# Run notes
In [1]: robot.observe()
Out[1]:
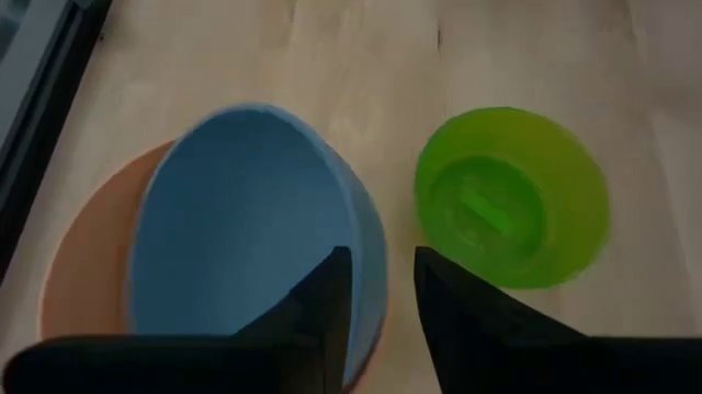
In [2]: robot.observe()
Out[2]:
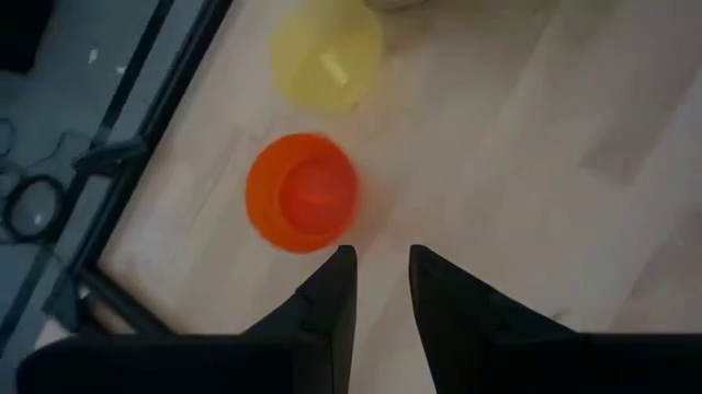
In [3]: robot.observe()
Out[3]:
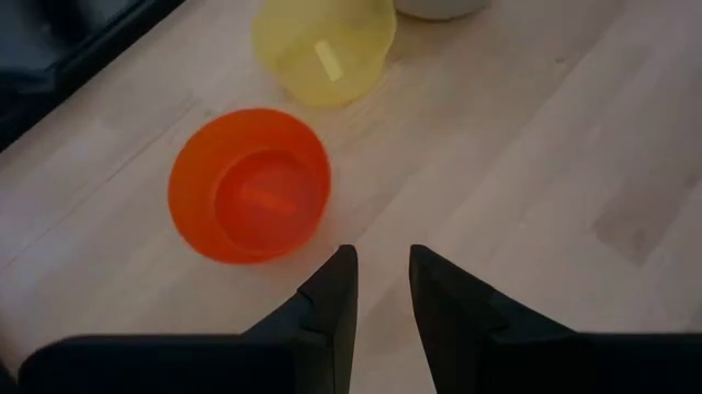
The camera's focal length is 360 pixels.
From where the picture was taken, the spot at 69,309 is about 27.2 centimetres away.
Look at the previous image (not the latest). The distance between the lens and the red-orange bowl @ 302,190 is 38.8 centimetres.
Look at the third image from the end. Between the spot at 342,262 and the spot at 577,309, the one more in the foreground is the spot at 342,262.
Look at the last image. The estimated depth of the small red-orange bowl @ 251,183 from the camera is 30.1 centimetres.
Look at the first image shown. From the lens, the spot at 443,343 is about 8.2 centimetres away.
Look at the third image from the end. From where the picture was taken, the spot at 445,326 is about 8.0 centimetres away.
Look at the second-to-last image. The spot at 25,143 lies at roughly 161.0 centimetres from the camera.
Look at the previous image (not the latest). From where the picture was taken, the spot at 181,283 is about 41.1 centimetres away.
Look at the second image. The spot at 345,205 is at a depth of 37.4 centimetres.
